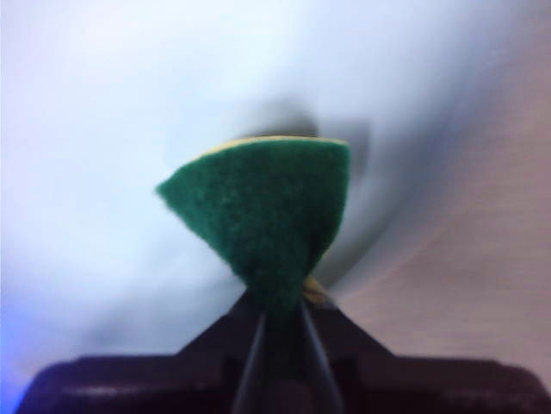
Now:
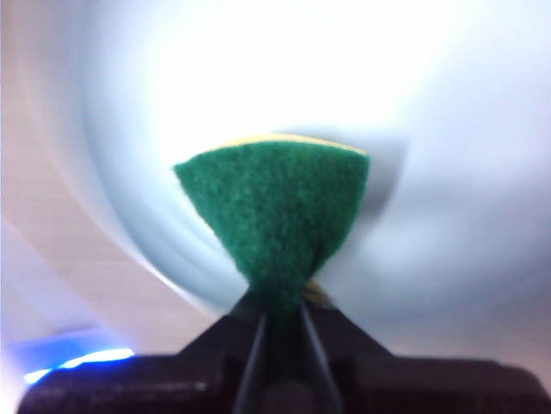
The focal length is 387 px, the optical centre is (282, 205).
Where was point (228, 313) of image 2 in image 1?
on the gripper
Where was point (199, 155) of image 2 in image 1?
moved
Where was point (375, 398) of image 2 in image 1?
on the gripper
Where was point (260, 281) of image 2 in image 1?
on the gripper
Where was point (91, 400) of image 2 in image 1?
on the gripper
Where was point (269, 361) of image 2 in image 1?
on the gripper
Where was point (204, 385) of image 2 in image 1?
on the gripper
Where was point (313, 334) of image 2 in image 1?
on the gripper
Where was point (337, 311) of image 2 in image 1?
on the gripper
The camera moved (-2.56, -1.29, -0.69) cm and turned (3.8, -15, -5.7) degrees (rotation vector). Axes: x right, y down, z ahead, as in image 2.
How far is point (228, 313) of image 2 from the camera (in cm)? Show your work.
Same point in image 1: it moves with the camera, so can't triangulate
Depth by eye ≈ 9.8 cm
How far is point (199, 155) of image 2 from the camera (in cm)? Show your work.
Same point in image 1: it moved, so can't triangulate
Depth by eye ≈ 13.4 cm
